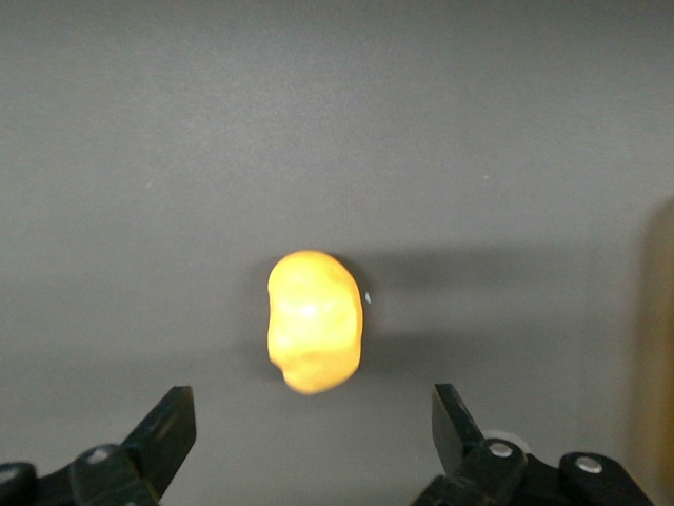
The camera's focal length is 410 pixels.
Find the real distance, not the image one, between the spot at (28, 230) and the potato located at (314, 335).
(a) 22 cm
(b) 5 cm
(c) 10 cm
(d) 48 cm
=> a
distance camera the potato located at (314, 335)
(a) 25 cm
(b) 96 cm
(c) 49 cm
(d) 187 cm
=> a
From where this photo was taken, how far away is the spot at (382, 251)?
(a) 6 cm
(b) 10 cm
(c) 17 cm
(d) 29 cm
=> d
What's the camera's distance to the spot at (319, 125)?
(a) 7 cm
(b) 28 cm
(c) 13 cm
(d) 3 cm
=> b
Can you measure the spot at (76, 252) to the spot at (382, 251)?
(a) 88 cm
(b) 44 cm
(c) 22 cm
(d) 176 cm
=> c
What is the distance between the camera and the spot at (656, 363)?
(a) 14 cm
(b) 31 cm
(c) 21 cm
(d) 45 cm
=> b
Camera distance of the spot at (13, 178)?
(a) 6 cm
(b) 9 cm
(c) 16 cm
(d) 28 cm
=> d
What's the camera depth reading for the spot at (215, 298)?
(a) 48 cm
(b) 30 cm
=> b
